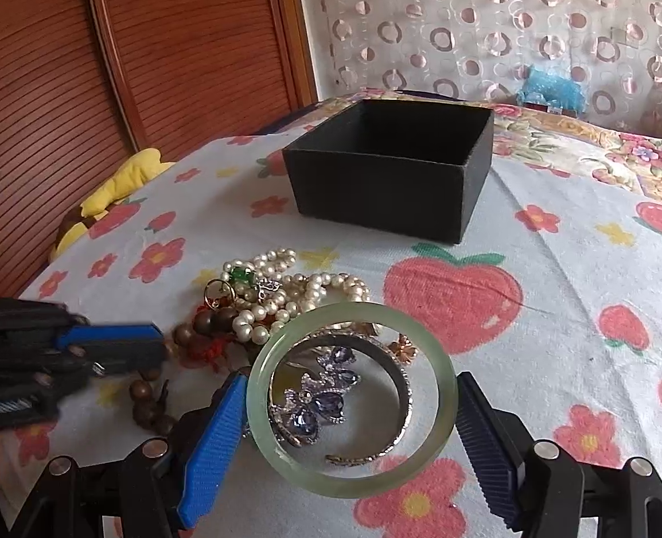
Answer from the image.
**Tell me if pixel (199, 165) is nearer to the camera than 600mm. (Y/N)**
Y.

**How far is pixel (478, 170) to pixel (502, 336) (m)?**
0.118m.

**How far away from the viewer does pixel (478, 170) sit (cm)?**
21.9cm.

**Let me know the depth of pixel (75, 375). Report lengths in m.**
0.118m.

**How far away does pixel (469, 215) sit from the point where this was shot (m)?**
0.224m.

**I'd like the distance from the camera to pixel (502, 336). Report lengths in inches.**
6.3in.

